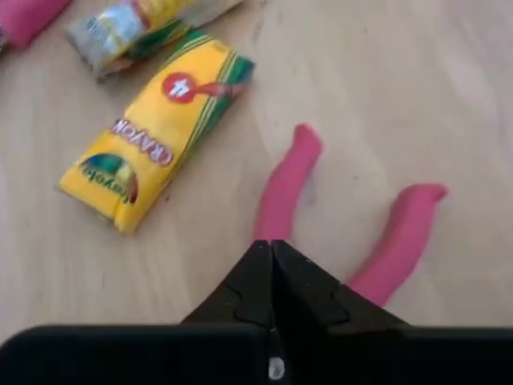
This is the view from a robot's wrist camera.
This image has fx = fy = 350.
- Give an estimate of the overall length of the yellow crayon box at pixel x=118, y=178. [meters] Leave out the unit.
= 0.091
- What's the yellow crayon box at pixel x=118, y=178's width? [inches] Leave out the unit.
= 1.3
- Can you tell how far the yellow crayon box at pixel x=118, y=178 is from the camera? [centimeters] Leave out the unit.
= 13.9
